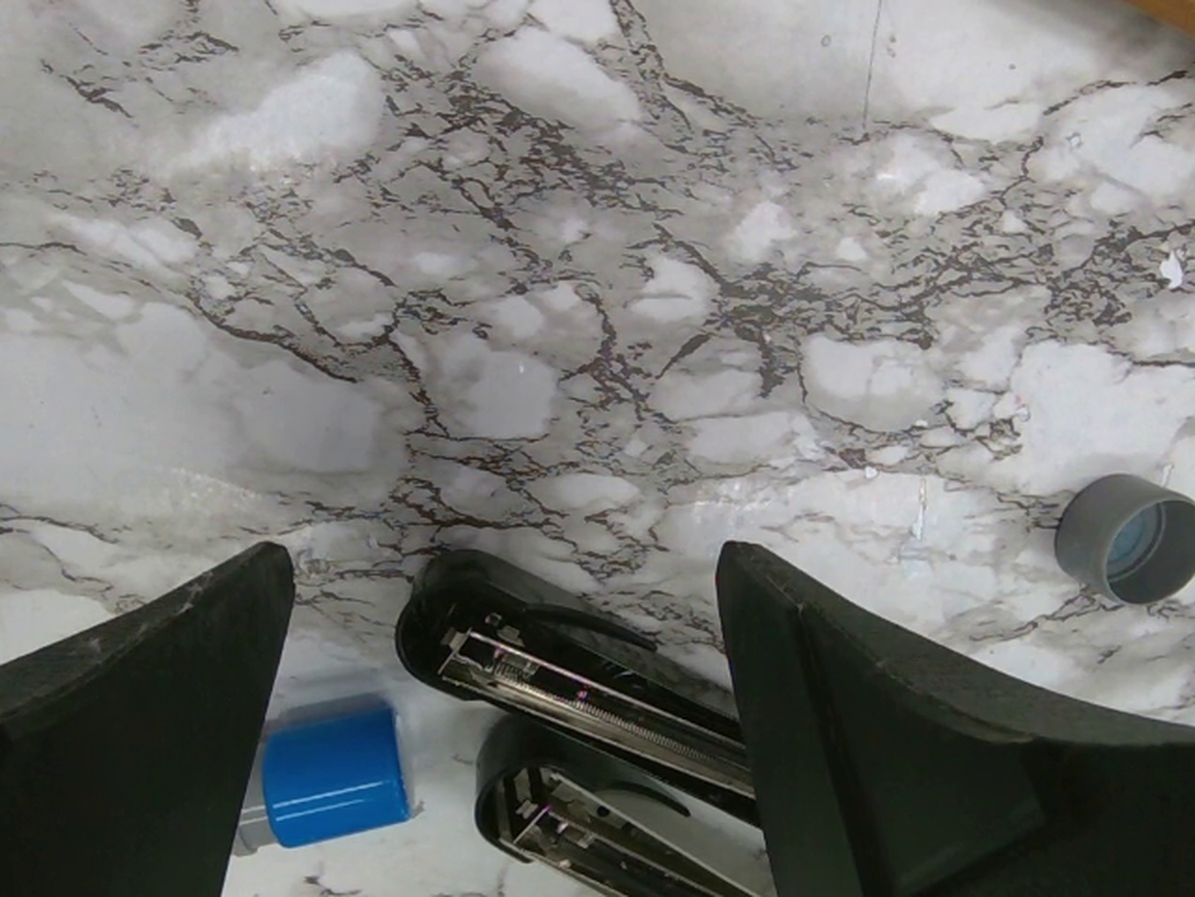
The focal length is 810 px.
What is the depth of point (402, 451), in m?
0.188
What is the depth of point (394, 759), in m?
0.189
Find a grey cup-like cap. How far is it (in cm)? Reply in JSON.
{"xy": [1130, 531], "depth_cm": 22.4}
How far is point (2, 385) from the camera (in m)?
0.170
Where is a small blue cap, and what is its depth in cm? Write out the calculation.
Location: (333, 761)
Opposite edges: (264, 792), (398, 760)
Size in pixels = √((398 − 264)² + (792 − 760)²) = 138 px
Real size ≈ 3.2 cm
Distance from the camera = focal length × real size ÷ size in pixels = 810 × 3.2 ÷ 138 = 18.8 cm
